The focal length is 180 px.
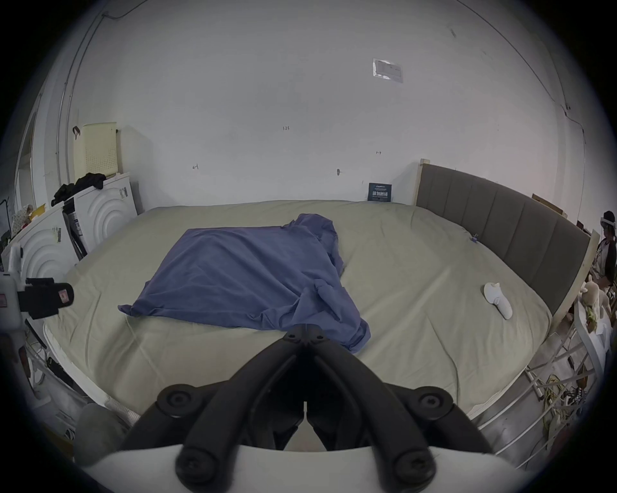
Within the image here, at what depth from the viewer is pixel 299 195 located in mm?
1179

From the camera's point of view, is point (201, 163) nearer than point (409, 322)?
No

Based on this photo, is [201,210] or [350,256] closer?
[350,256]

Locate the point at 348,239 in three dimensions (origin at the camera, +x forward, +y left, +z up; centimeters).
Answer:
(63.7, -14.0, 2.6)

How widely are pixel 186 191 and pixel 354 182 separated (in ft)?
3.930

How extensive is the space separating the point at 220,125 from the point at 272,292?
1.142 m

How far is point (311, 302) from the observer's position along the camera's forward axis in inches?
13.37

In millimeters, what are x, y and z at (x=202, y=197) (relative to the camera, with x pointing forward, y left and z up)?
(1138, 758, 354)

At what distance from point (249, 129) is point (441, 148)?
1377 millimetres

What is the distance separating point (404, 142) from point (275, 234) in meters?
1.097

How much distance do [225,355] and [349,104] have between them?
132.5 cm

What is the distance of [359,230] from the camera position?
0.704 meters

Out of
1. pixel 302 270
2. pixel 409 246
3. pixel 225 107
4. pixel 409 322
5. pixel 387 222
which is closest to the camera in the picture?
pixel 409 322

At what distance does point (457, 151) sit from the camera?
1.009 meters

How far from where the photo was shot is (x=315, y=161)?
108.1 cm

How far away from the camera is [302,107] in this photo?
91.0 cm

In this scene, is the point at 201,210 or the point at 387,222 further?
the point at 201,210

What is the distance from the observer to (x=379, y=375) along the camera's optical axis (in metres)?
0.235

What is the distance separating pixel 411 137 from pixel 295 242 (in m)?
1.144

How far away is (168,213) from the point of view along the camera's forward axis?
93.6 cm

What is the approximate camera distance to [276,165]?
1.077 meters

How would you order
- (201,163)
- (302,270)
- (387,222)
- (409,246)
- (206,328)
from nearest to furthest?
(206,328) < (302,270) < (409,246) < (387,222) < (201,163)

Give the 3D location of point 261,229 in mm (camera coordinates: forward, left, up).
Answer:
(685, 180, 68)
